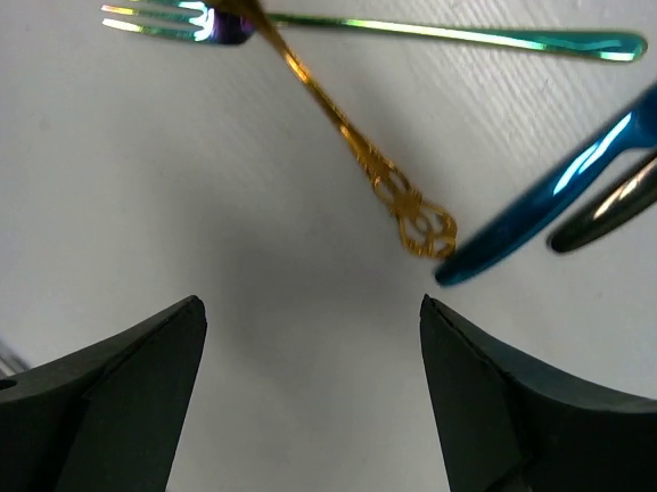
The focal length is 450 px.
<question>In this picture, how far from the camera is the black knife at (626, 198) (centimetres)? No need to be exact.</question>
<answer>19 centimeters from the camera.</answer>
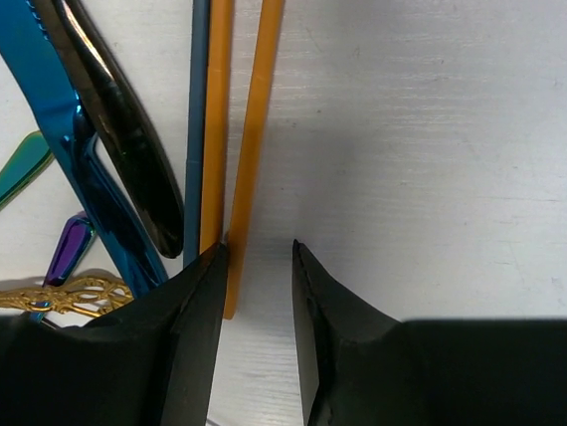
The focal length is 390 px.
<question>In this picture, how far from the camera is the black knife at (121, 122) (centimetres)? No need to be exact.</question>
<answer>13 centimeters from the camera.</answer>
